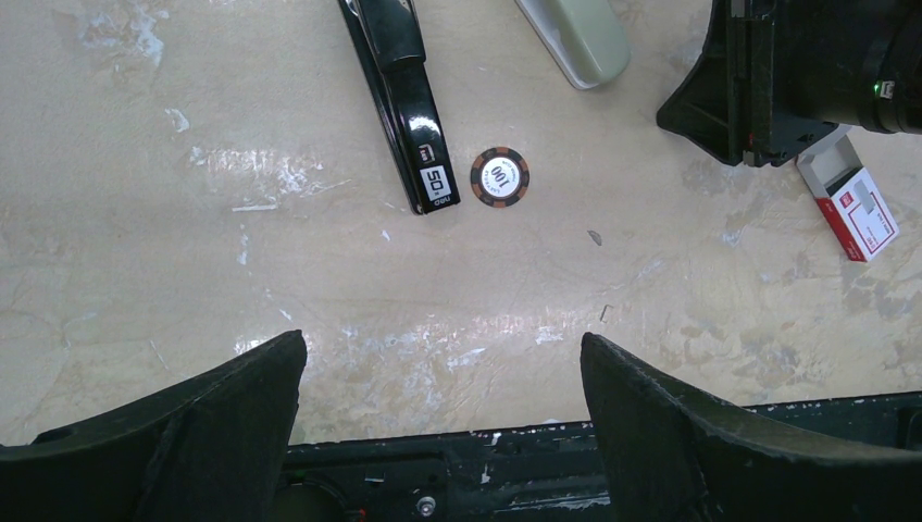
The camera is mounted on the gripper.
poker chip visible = YES.
